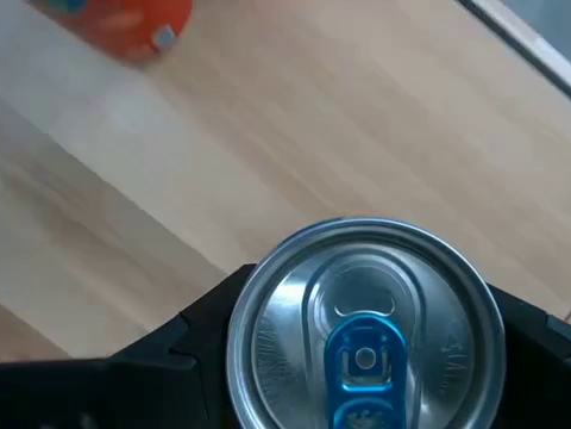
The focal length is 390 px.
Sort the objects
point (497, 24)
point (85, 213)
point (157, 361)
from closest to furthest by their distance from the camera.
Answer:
point (157, 361) < point (497, 24) < point (85, 213)

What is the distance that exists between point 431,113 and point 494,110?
0.120 ft

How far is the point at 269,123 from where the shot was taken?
21.3 centimetres

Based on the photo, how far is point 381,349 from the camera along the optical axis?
0.226 feet

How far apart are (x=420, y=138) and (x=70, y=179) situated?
0.727ft

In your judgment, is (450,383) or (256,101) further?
(256,101)

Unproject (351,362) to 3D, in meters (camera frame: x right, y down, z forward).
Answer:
(0.012, 0.027, 0.069)

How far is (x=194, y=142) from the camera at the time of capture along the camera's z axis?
0.704 feet

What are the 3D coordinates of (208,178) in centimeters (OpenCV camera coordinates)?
(-4.1, -2.0, 21.5)

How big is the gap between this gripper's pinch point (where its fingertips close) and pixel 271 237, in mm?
111

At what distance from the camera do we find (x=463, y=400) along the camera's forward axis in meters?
0.069

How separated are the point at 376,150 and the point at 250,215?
0.257ft

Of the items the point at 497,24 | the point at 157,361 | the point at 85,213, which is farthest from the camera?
the point at 85,213

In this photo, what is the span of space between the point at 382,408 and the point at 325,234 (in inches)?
1.30

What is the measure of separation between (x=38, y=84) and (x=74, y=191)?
72 mm

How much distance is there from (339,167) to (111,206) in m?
0.153

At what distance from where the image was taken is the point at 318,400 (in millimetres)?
70

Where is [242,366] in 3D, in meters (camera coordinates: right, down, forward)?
(-0.008, 0.029, 0.074)

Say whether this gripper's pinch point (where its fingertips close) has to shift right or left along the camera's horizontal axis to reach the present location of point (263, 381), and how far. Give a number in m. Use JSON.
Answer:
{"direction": "left", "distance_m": 0.025}

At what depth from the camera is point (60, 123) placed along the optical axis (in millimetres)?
216

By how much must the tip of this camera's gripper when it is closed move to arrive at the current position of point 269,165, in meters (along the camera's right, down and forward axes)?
(-0.029, -0.046, 0.106)

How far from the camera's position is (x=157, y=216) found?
0.711 ft

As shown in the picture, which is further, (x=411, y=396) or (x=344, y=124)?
(x=344, y=124)

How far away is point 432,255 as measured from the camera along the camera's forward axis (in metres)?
0.073

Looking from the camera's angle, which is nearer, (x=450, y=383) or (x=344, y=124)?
(x=450, y=383)

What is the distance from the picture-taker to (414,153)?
210 millimetres

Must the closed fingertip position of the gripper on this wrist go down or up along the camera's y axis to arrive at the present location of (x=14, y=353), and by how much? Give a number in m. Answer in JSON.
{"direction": "down", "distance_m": 0.072}
